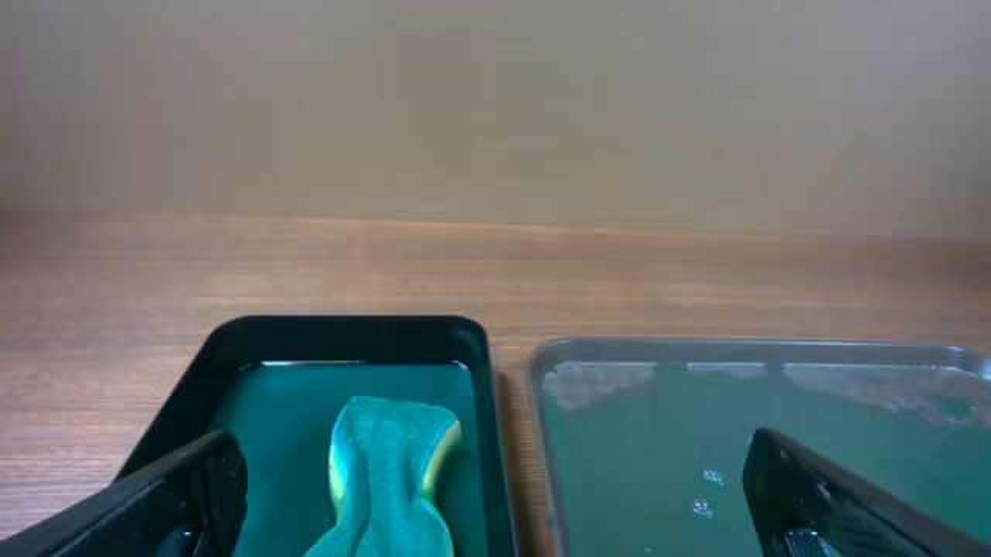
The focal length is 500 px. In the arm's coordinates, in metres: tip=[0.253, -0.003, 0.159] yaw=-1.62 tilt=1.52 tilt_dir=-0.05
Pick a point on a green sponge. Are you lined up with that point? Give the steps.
Green sponge: pixel (394, 438)
Going straight down, the gripper lands: below the picture
Gap right in the picture ≈ -0.047 m
Gap up in the picture ≈ 0.131 m
Picture right, in the arm's axes = (cos(yaw), sin(yaw)) = (cos(-1.62), sin(-1.62)) = (-0.049, -0.999)
Picture up, in the arm's axes = (-sin(yaw), cos(yaw)) = (0.999, -0.049)
Move = gap right × picture right + gap up × picture up = -0.047 × (-0.049, -0.999) + 0.131 × (0.999, -0.049) = (0.133, 0.041) m
Goal = tip + move = (0.253, -0.003) + (0.133, 0.041) = (0.386, 0.038) m
Length of the move = √(0.133² + 0.041²) = 0.139 m
Lined up (within 0.02 m)? 0.139 ≥ 0.02, so no
